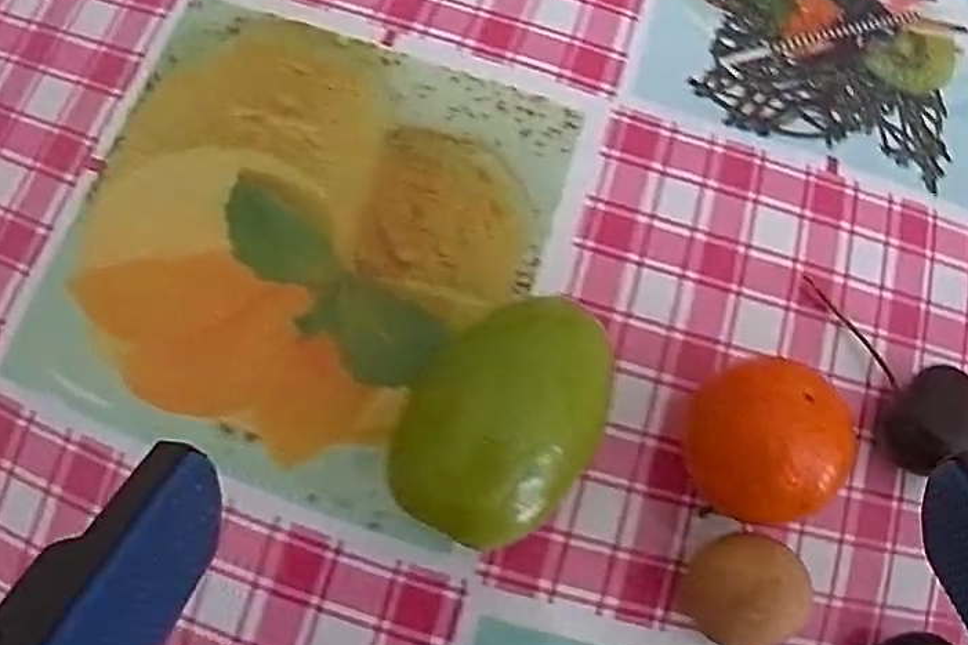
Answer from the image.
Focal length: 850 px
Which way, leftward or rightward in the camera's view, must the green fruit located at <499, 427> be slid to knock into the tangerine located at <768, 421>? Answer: Rightward.
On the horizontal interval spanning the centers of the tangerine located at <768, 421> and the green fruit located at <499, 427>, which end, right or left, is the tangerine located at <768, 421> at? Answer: Right.
